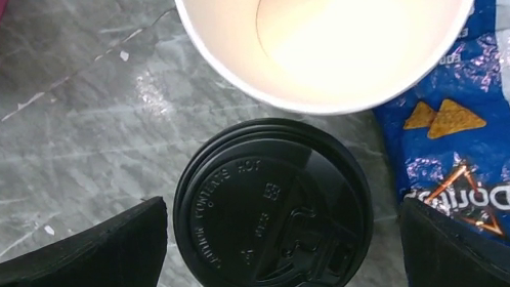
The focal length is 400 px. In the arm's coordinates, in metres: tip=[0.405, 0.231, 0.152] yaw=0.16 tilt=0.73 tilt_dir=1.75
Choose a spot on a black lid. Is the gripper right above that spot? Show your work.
Black lid: at (274, 221)
Spot straight below the gripper: (286, 194)
Error right in the image ~ -0.005 m
Error up in the image ~ -0.012 m
Image right, in the arm's axes = (cos(yaw), sin(yaw)) = (cos(0.16), sin(0.16)) = (0.987, 0.159)
Image up, in the arm's axes = (-sin(yaw), cos(yaw)) = (-0.159, 0.987)
Move = error right * image right + error up * image up = -0.005 * (0.987, 0.159) + (-0.012) * (-0.159, 0.987) = (-0.003, -0.013) m
Goal = tip + move = (0.405, 0.231) + (-0.003, -0.013) = (0.402, 0.218) m
Distance to move = sqrt((-0.003)**2 + (-0.013)**2) = 0.013 m
Lined up (within 0.02 m)? 0.013 < 0.02, so yes
